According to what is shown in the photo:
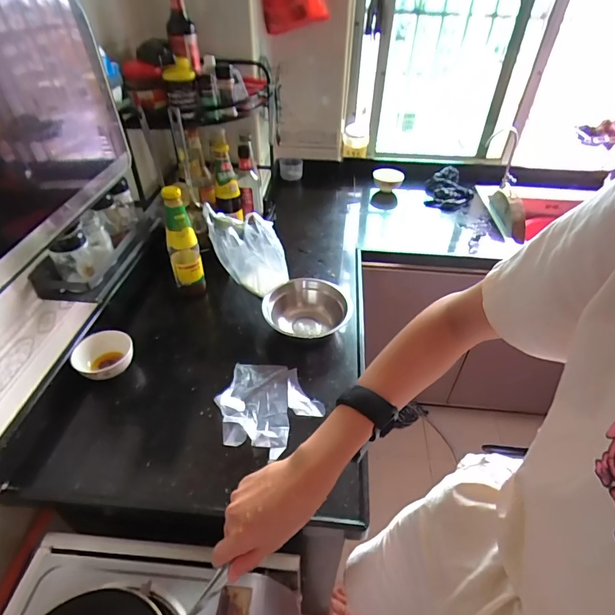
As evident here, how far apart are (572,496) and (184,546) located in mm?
583

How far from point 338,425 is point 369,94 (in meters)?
1.753

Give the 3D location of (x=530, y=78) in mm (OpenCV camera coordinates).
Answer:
(855, -877, 1505)

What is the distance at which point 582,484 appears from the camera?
0.227 meters

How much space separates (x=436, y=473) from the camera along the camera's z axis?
146.9cm

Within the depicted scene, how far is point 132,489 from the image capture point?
2.028 feet

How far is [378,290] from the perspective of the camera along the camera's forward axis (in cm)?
127.8

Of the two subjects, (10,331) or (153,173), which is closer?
(10,331)

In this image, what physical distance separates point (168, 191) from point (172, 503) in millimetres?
604

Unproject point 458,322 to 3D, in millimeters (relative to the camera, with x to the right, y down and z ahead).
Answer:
(154, 15, 399)

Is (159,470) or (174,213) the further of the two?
(174,213)

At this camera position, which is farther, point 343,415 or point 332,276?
point 332,276

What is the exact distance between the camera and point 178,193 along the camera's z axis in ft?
2.748

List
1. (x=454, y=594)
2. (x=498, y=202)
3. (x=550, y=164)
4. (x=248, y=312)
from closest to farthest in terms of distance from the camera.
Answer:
(x=454, y=594) → (x=248, y=312) → (x=498, y=202) → (x=550, y=164)

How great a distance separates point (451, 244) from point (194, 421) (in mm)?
1790

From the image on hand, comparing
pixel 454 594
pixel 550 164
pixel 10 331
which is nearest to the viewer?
pixel 454 594

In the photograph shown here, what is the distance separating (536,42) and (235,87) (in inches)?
49.27

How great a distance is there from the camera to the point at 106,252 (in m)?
0.757

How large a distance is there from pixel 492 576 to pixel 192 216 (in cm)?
89.8

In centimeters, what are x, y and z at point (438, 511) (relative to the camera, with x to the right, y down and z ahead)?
(13.6, 21.3, 41.0)

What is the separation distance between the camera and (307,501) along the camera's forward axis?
358 millimetres

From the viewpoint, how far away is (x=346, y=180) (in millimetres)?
1645

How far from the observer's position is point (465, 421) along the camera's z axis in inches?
58.10
